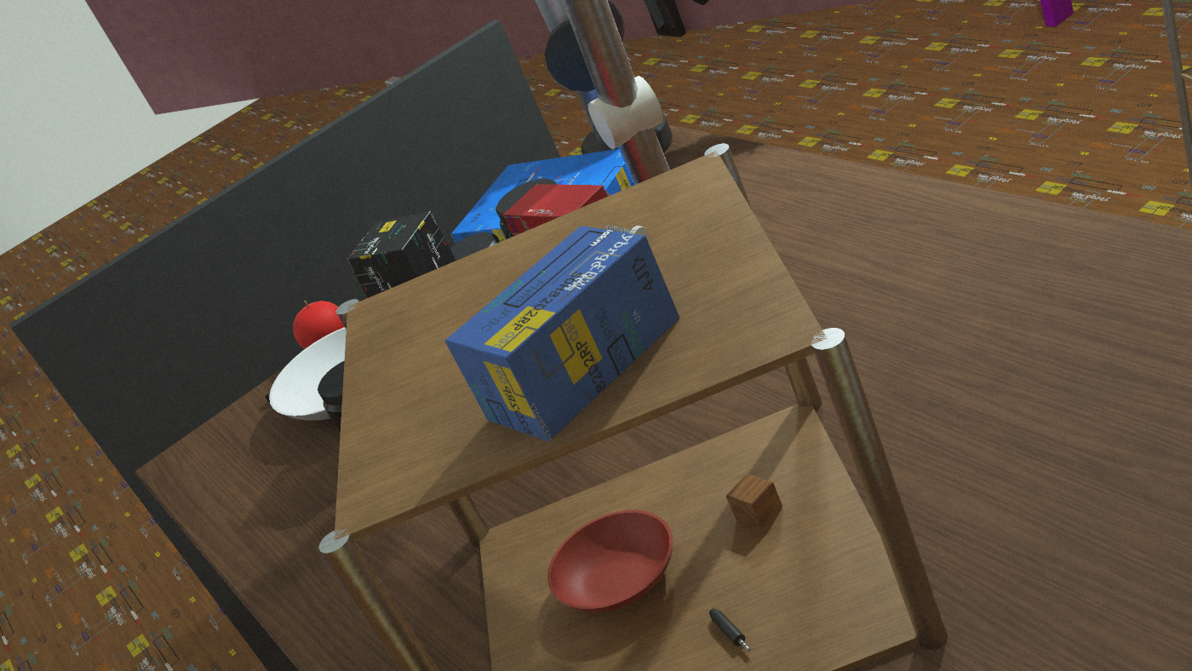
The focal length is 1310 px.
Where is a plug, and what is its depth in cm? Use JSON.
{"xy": [728, 628], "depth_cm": 100.3}
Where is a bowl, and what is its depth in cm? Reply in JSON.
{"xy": [610, 561], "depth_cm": 112.6}
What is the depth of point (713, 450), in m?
1.204
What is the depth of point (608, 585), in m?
1.103
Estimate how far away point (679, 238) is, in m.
0.979
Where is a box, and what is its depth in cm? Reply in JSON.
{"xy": [564, 330], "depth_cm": 81.9}
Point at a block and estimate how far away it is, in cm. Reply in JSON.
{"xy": [754, 501], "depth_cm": 108.1}
